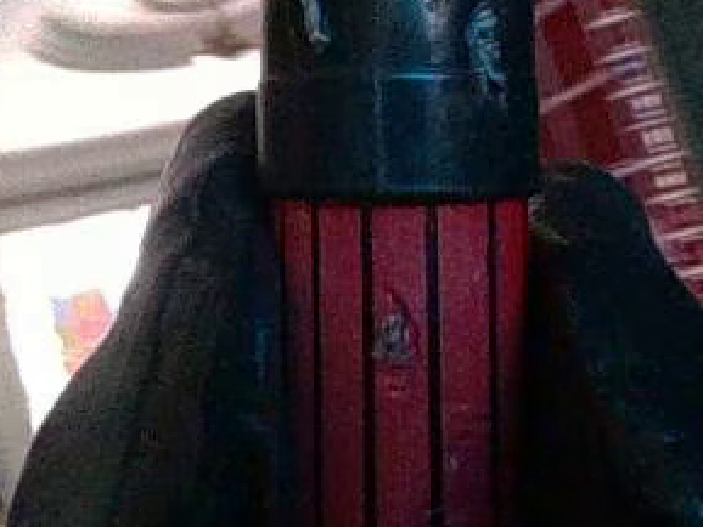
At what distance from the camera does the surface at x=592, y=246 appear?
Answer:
about 0.075 m
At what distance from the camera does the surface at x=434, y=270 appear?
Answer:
about 0.072 m
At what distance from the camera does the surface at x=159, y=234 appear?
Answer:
about 0.072 m
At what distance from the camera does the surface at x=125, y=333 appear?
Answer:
about 0.066 m
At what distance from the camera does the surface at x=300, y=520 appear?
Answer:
about 0.075 m
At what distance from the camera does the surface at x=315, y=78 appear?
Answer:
about 0.071 m
